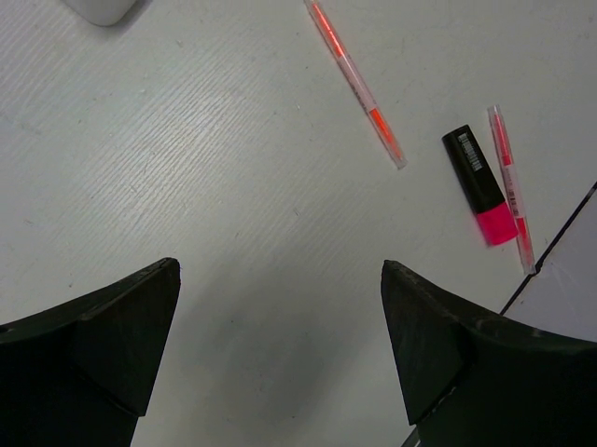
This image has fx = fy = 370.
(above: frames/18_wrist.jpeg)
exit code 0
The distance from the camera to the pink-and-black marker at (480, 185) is 304mm.
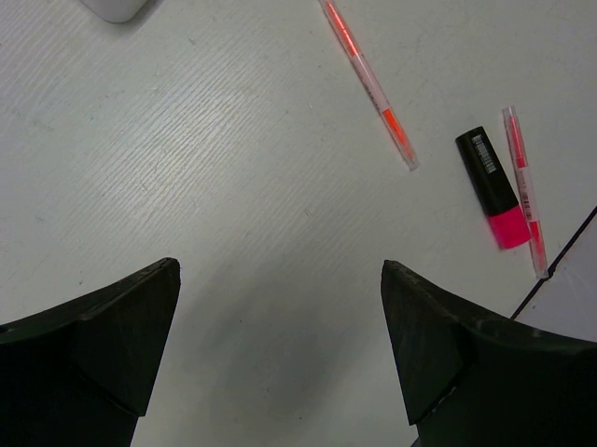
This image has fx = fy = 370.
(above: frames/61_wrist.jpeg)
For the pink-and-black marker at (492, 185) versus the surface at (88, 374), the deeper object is the pink-and-black marker at (492, 185).
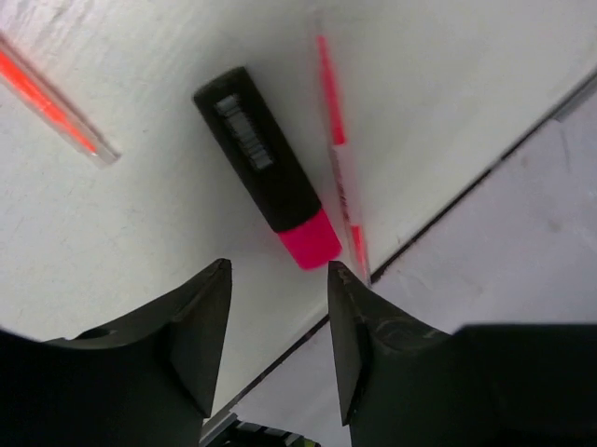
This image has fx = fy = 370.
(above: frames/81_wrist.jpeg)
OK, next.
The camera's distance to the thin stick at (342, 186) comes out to 180mm.
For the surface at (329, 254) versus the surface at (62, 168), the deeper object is the surface at (329, 254).
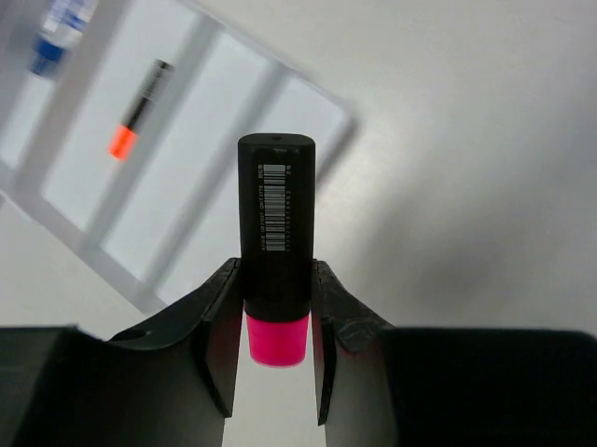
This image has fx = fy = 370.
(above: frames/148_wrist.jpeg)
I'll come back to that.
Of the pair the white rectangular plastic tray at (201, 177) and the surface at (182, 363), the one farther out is the white rectangular plastic tray at (201, 177).
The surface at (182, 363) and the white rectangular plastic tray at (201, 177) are 309mm apart.
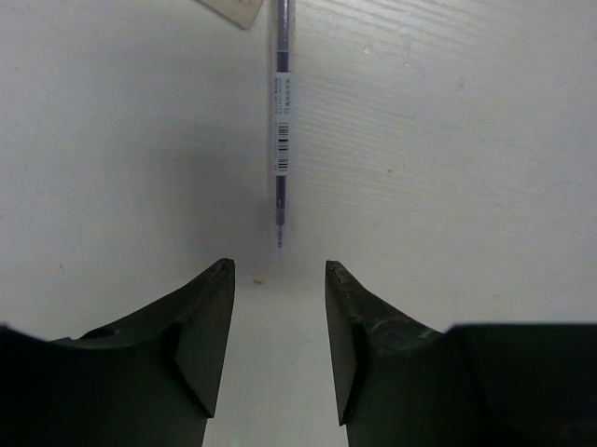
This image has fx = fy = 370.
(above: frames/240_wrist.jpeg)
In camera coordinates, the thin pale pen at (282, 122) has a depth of 174mm.
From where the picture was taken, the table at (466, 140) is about 186mm away.
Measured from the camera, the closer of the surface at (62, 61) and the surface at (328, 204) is the surface at (62, 61).
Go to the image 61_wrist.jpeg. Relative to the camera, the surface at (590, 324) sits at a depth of 335mm.
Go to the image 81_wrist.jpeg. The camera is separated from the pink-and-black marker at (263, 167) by 156mm.
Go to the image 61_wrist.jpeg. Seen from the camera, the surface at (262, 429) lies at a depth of 288mm.
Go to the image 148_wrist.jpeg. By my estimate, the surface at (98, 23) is 359mm from the camera.
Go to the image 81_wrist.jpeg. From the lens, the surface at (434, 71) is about 163mm away.
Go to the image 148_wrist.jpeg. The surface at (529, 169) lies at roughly 280mm from the camera.
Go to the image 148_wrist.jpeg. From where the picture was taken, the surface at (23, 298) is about 442mm away.
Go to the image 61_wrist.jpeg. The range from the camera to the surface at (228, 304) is 278mm.
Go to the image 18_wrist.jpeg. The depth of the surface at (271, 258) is 286mm.
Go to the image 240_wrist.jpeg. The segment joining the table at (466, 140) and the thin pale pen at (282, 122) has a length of 95mm.
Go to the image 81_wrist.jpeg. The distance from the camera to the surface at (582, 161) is 214mm.
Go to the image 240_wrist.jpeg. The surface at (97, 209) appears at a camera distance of 194mm.
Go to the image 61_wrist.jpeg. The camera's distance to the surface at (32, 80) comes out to 247mm.
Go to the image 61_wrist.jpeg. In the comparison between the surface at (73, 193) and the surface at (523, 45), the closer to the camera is the surface at (73, 193).
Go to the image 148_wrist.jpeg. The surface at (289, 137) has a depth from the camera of 116mm.
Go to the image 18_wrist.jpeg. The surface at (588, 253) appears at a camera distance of 340mm.
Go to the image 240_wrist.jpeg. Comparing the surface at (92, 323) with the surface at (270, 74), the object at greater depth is the surface at (92, 323).
